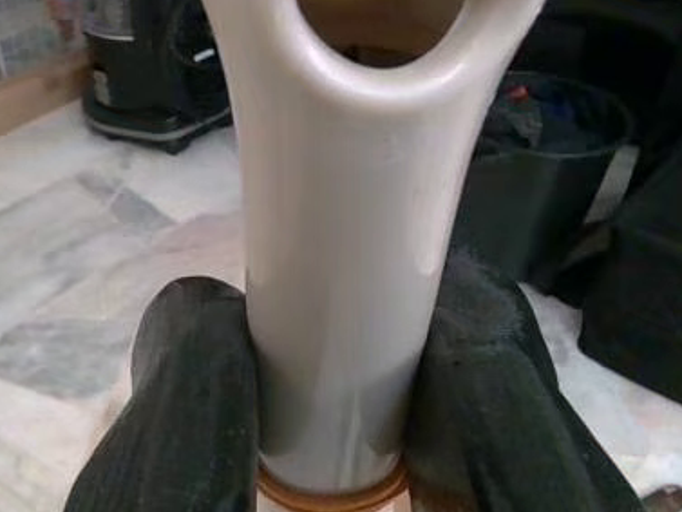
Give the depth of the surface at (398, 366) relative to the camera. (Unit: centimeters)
8.1
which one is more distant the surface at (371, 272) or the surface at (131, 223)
surface at (131, 223)
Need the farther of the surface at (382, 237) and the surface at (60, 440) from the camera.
surface at (60, 440)
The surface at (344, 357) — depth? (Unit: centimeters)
7.8
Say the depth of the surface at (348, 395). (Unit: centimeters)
8.2
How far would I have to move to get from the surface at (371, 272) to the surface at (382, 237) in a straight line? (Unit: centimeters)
0.4
